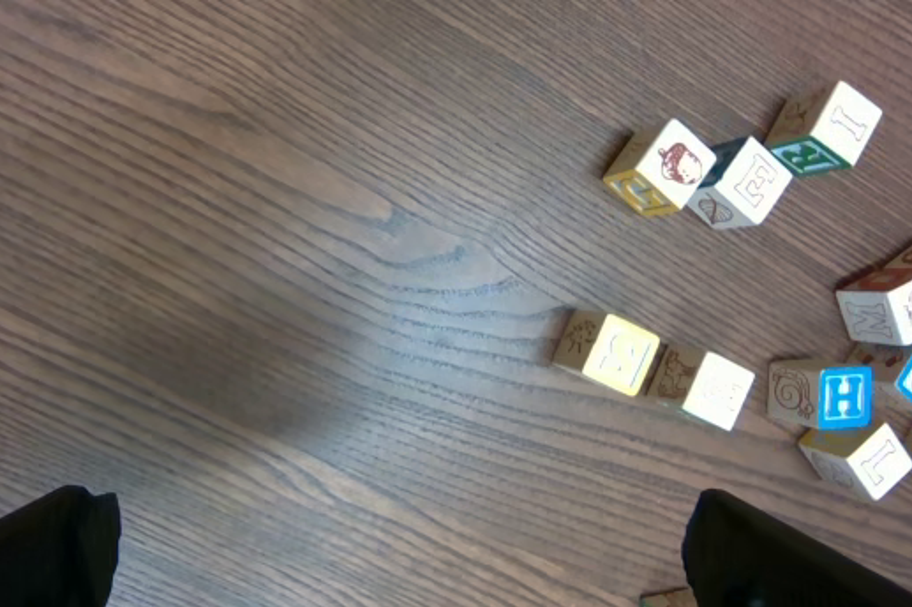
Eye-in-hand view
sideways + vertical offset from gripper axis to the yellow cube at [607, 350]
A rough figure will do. 0.10 m right, then 0.06 m down
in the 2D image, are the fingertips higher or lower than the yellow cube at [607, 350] lower
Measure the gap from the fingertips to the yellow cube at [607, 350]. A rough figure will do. 0.20 m
